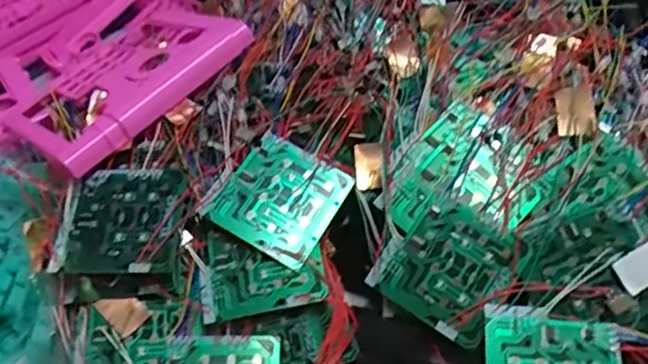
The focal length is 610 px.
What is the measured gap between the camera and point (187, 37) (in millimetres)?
452

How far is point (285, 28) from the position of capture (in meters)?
0.46

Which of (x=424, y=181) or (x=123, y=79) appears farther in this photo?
(x=123, y=79)

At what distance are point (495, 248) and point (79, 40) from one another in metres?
0.47

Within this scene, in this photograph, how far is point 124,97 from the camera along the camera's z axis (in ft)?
1.34

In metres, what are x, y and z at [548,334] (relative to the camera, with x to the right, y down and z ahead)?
(0.126, 0.086, 0.342)

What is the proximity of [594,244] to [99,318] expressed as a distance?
0.975 feet

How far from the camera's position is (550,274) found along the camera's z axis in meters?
0.35

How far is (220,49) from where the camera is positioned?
439mm

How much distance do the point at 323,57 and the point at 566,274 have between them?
218 mm

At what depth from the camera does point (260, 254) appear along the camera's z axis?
0.37 metres

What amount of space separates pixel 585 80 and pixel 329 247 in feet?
0.62

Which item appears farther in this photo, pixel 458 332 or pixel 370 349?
pixel 370 349

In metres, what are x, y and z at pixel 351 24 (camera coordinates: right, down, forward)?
(0.021, -0.118, 0.455)

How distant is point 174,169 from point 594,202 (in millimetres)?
260

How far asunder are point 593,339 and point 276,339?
0.18m

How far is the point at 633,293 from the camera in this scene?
0.34 m

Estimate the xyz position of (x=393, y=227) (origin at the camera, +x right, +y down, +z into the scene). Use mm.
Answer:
(42, 27, 367)

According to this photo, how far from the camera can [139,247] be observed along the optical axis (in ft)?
1.20

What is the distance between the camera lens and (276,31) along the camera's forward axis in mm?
459

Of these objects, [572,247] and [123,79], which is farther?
[123,79]
